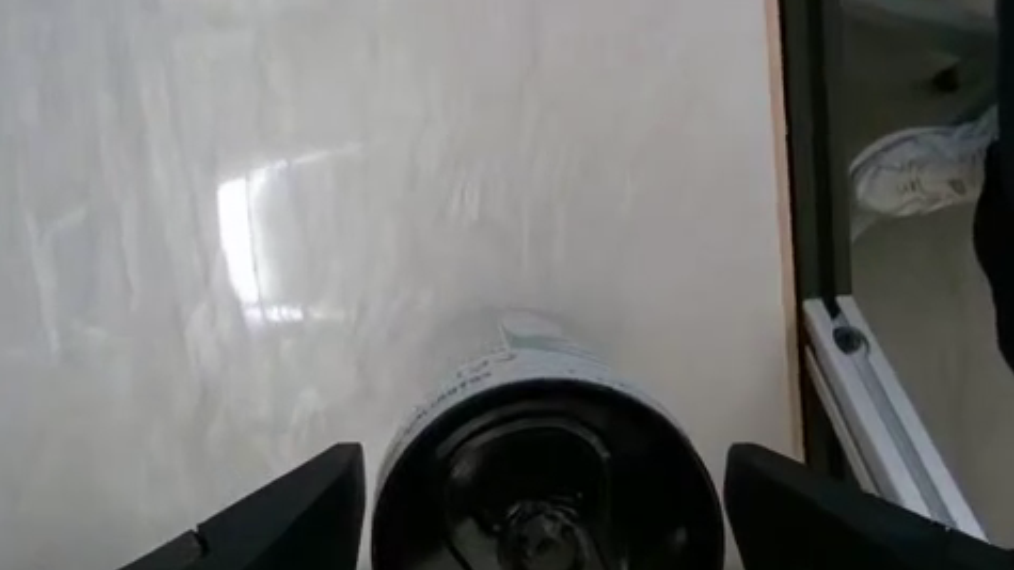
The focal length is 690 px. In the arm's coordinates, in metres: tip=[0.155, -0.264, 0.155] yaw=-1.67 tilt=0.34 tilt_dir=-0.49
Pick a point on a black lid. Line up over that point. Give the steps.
Black lid: at (553, 447)
Spot straight below the gripper: (546, 475)
Offset right in the image ~ -0.001 m
Offset up in the image ~ 0.006 m
Image right, in the arm's axes = (cos(yaw), sin(yaw)) = (cos(-1.67), sin(-1.67)) = (-0.099, -0.995)
Image up, in the arm's axes = (-sin(yaw), cos(yaw)) = (0.995, -0.099)
Move = offset right * image right + offset up * image up = -0.001 * (-0.099, -0.995) + 0.006 * (0.995, -0.099) = (0.006, 0.000) m
Goal = tip + move = (0.155, -0.264) + (0.006, 0.000) = (0.161, -0.264) m
Distance to move = sqrt(0.006**2 + 0.000**2) = 0.006 m
Already lined up (within 0.02 m)? 0.006 < 0.02, so yes
